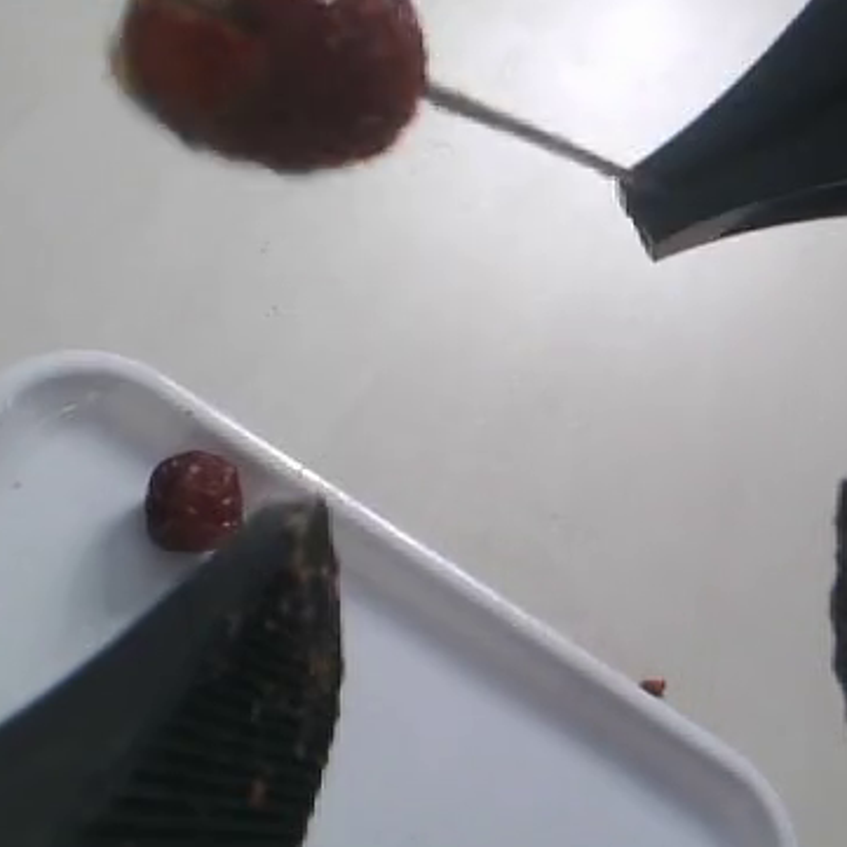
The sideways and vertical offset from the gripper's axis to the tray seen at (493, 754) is 0.021 metres left and 0.164 metres down.
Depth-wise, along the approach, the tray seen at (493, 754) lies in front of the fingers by 0.149 metres.
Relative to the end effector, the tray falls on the left.
